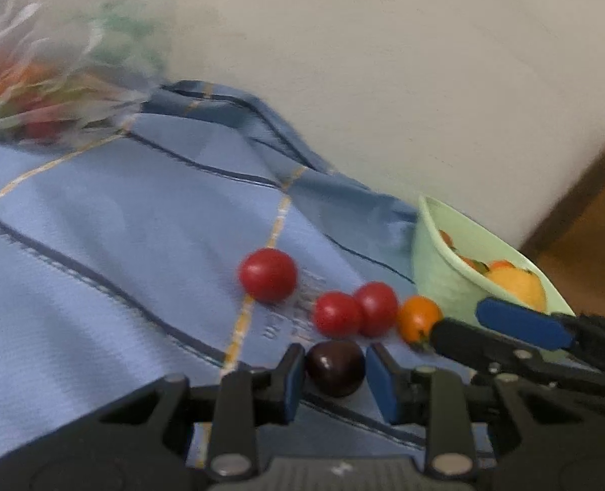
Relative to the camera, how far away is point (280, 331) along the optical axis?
0.184 meters

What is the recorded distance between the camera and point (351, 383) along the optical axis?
0.147m

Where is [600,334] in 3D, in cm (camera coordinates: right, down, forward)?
(15.6, 4.6, 14.7)

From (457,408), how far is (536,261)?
438 mm

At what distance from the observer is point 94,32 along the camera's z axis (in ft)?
0.720

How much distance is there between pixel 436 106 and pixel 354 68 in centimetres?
9.2

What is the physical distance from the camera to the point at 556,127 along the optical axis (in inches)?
13.38

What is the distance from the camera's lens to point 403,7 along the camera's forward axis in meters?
0.291

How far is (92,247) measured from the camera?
166 millimetres

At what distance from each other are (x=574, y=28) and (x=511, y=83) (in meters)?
0.109

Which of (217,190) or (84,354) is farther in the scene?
(217,190)

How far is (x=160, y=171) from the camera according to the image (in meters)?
0.256

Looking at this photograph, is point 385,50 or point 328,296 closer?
point 328,296

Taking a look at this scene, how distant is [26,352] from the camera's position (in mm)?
108

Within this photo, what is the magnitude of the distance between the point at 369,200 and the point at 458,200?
0.375 ft

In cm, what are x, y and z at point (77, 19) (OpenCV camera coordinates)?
(-16.9, -16.5, 20.0)

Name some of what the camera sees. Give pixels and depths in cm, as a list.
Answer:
- blue cloth (81, 247): 16.2 cm
- basket (438, 267): 25.1 cm
- small orange fruit (419, 318): 21.1 cm
- dark purple fruit (336, 367): 14.5 cm

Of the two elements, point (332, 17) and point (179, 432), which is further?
point (332, 17)
